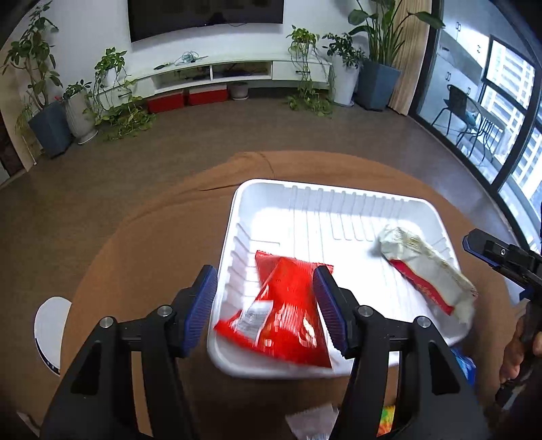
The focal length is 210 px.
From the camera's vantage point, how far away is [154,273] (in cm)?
18.3

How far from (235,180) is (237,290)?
0.499 feet

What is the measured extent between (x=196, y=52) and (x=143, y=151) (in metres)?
0.93

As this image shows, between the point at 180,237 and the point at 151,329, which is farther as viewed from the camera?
the point at 180,237

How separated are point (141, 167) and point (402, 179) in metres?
1.22

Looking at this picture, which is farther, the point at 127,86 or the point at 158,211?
the point at 127,86

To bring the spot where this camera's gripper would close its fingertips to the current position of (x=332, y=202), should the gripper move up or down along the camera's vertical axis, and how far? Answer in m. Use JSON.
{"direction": "up", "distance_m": 0.055}

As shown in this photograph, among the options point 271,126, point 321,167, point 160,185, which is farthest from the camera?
point 271,126

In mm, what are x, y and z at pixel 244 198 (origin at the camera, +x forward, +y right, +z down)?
(214, -22, -22)

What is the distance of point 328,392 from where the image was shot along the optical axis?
12.2 centimetres

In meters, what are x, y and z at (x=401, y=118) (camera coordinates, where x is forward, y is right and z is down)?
(1.809, 1.568, -1.171)

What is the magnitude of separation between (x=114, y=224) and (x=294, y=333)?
0.98 m

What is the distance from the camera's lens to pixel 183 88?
1.43 metres

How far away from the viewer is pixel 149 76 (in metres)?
1.11

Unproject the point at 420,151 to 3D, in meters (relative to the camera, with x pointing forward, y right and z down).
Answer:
(1.370, 1.353, -0.603)

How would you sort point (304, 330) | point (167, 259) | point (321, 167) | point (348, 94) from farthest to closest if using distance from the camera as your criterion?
1. point (348, 94)
2. point (321, 167)
3. point (167, 259)
4. point (304, 330)

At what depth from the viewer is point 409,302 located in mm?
169

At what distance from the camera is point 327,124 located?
1.41 m

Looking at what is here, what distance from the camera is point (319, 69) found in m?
1.43

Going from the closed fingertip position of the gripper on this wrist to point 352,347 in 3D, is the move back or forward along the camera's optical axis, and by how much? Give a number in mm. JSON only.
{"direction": "back", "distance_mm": 70}

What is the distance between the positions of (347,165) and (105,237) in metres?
0.96

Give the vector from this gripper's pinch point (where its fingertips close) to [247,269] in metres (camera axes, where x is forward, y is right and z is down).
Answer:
(0.059, -0.016, 0.011)

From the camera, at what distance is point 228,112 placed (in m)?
1.46

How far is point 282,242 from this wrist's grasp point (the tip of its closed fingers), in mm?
88

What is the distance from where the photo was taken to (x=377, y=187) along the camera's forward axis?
10.87 inches

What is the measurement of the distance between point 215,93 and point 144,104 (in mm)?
652

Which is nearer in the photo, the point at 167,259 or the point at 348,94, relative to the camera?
the point at 167,259
